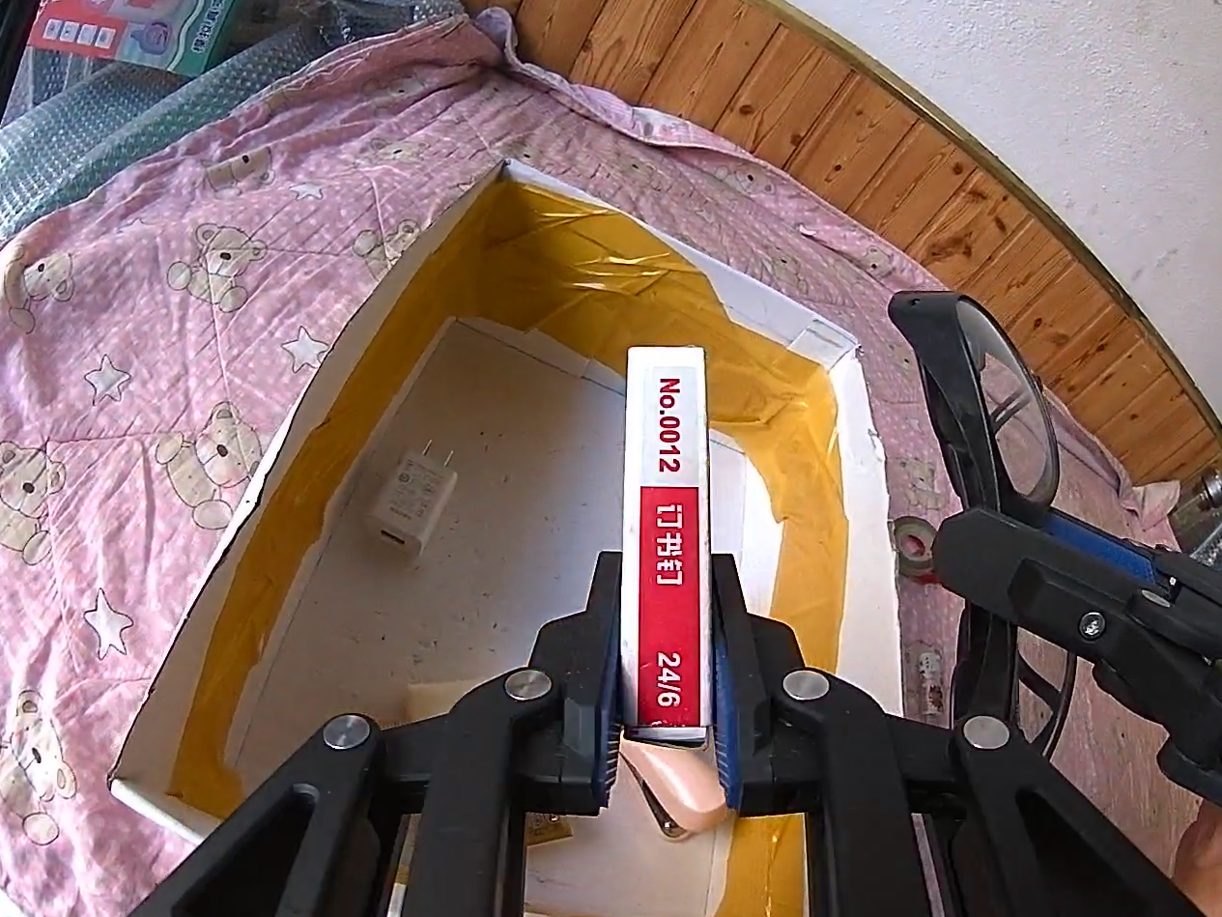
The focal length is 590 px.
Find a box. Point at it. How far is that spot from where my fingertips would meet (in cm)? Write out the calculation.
Where the fingertips would meet: pixel (662, 572), depth ≈ 13.1 cm
Box: pixel (666, 554), depth ≈ 9.6 cm
Ahead = object depth − fingertip depth = 9.6 − 13.1 = -3.5 cm
Right of the fingertips ≈ 0.1 cm
Down from the fingertips ≈ -1.2 cm
Distance = √(ahead² + right² + down²) = √((-3.5)² + 0.1² + (-1.2)²) = 3.7 cm
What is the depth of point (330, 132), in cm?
40.0
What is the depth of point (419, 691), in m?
0.20
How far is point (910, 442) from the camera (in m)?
0.53
